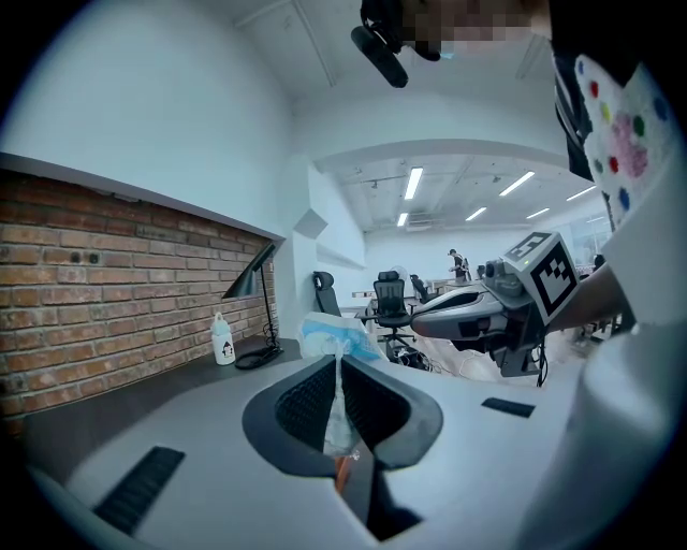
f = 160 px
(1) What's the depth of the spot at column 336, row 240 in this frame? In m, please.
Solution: Somewhere near 2.542 m.
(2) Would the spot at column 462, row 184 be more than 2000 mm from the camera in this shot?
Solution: Yep.
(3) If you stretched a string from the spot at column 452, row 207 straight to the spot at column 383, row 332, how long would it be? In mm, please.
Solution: Straight line: 4680 mm.
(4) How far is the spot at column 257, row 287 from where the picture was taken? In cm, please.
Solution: Its depth is about 65.1 cm.
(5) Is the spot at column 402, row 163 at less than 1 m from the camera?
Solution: Nope.
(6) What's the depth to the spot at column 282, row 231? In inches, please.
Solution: Roughly 45.4 in.
